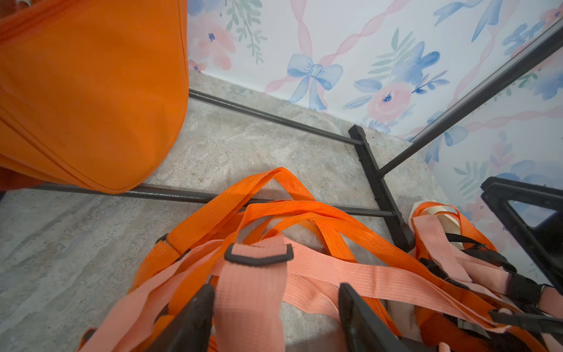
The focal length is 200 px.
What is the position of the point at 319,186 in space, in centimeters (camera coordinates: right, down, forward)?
(8.2, 1.3, 38.1)

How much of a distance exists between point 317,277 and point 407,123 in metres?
0.643

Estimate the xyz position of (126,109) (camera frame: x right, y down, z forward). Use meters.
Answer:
(-0.164, -0.071, 0.213)

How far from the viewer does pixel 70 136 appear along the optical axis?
0.151 meters

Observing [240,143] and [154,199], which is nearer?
[154,199]

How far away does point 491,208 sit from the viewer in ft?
0.569

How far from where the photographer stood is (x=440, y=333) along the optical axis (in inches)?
9.53

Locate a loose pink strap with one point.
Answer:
(250, 304)

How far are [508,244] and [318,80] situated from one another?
64.5cm

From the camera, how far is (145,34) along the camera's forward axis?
21.5 centimetres

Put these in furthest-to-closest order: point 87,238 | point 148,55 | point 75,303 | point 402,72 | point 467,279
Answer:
1. point 402,72
2. point 467,279
3. point 148,55
4. point 87,238
5. point 75,303

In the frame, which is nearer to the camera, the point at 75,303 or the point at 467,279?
the point at 75,303

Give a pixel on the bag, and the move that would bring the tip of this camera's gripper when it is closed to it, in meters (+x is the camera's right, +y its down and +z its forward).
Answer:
[91,91], offset (-0.171, -0.126, 0.086)

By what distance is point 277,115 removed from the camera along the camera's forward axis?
440mm

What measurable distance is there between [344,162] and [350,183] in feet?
0.192

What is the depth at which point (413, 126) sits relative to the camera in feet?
2.241

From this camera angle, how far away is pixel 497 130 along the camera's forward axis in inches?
22.01

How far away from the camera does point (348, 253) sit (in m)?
0.292

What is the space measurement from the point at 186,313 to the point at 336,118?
560mm
